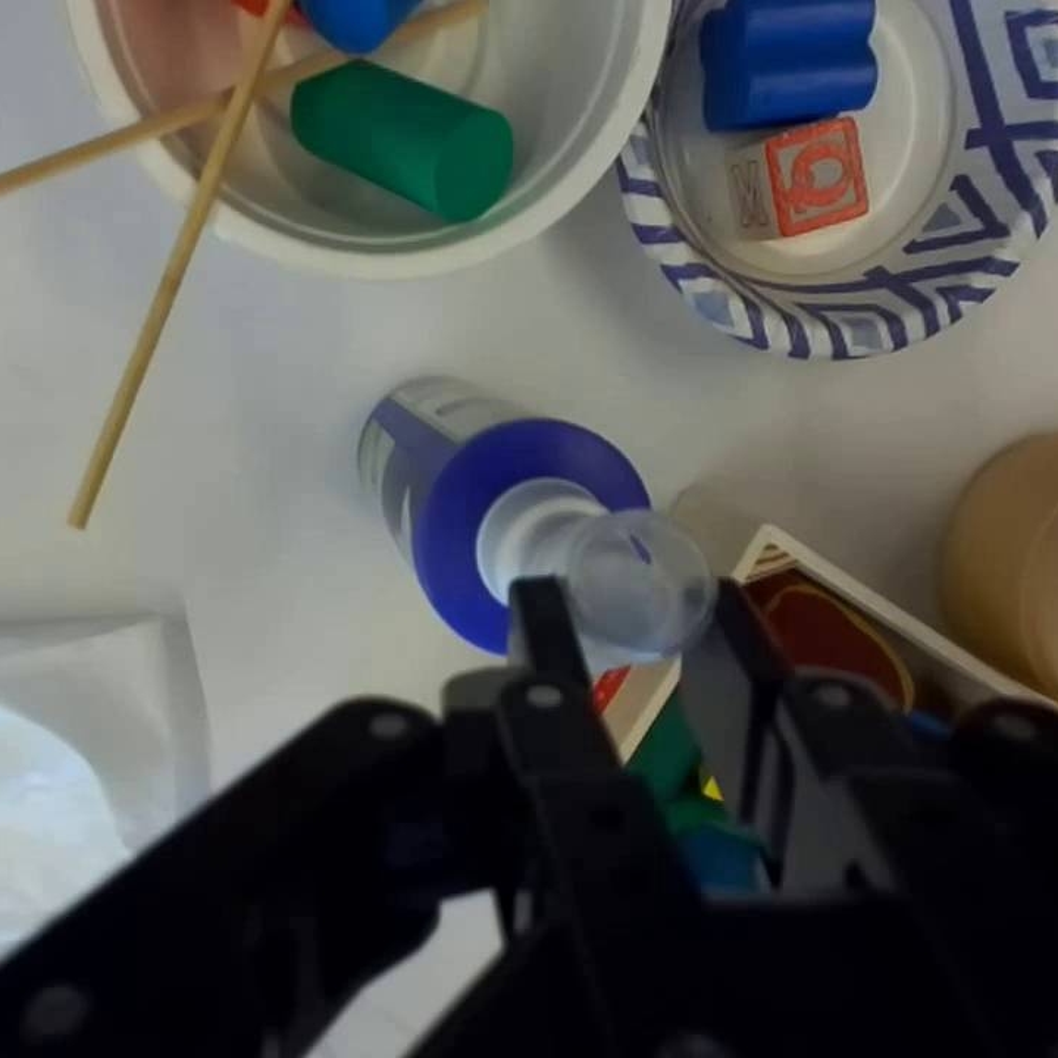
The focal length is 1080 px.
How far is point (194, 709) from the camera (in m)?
0.362
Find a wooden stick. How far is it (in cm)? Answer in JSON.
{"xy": [166, 122], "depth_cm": 27.0}
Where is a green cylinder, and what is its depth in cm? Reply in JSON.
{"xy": [428, 144], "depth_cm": 28.0}
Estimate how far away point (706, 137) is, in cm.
35.4
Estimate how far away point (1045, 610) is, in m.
0.350
